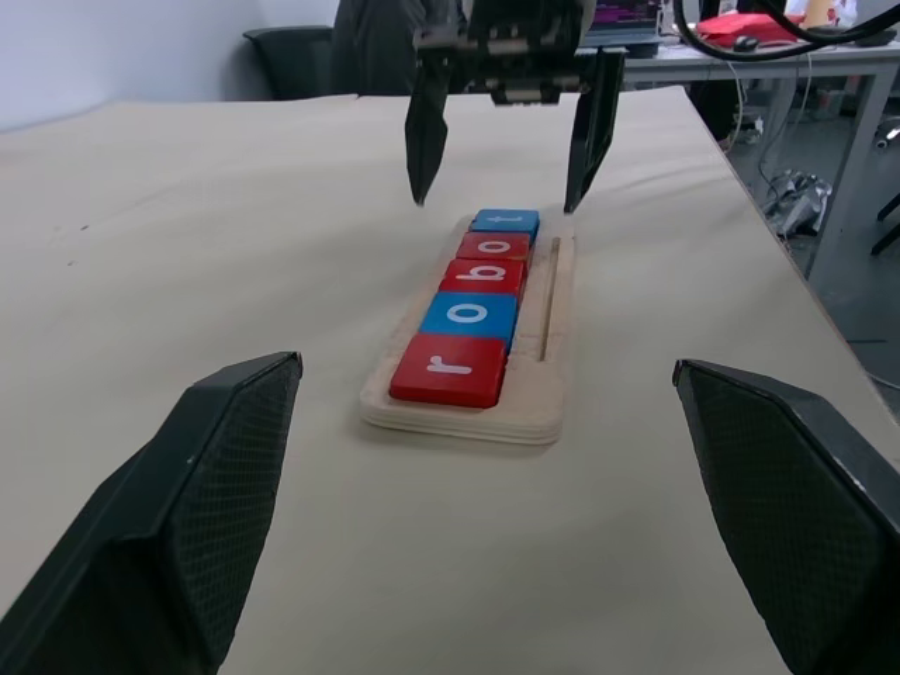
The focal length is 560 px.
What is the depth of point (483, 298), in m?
0.20
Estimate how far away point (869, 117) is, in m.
1.13
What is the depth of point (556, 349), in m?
0.17
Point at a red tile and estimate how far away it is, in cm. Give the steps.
Pixel: (445, 369)
Edge pixels: (400, 365), (502, 374)
Size in pixels = sqrt((502 - 400)**2 + (374 - 365)**2) = 102 px
Physical size ~ 3.0 cm
Distance from the camera = focal length * physical size / size in pixels = 560 * 3.0 / 102 = 16.5 cm
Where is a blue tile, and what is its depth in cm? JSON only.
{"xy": [476, 315], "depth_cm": 18.6}
